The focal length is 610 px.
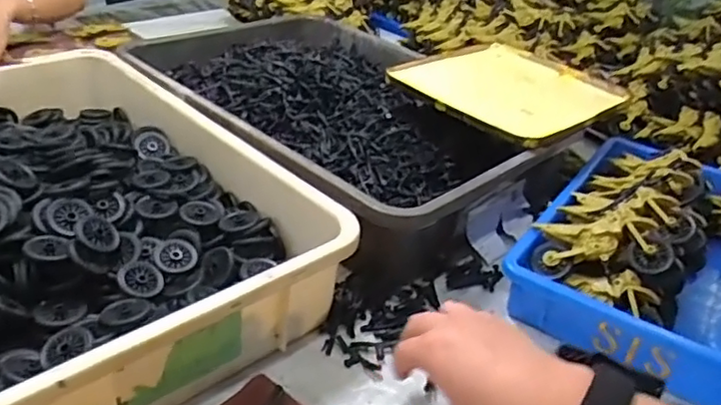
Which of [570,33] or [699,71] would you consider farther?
[570,33]

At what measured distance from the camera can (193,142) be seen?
0.670m

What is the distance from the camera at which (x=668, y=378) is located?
1.627 feet

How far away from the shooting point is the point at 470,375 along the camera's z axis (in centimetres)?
38.2

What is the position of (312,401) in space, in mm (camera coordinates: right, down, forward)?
(-37, 153, 471)

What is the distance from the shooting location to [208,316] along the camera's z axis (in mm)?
426

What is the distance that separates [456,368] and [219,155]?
36.2cm

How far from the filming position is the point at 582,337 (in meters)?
0.537

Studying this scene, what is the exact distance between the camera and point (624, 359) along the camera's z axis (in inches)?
20.35

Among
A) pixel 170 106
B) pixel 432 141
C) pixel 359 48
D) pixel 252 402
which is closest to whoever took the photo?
pixel 252 402

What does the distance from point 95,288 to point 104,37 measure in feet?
2.261

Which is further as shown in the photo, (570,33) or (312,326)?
(570,33)

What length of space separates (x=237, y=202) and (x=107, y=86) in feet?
0.961

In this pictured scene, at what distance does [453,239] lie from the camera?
622 millimetres

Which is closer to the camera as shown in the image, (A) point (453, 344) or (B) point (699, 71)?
(A) point (453, 344)

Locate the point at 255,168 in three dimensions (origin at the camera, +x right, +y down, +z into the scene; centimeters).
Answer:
(-10.2, -3.3, 59.4)

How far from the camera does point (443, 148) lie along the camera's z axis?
0.759 m

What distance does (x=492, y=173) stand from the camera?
61.2 centimetres

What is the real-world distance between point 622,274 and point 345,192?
0.258m

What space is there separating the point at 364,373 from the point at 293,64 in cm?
44.5

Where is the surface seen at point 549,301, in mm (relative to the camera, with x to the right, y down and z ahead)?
(165, 87, 535)

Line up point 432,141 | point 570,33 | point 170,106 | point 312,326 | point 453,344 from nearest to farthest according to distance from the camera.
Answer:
point 453,344 → point 312,326 → point 170,106 → point 432,141 → point 570,33

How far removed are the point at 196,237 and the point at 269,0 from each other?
694mm
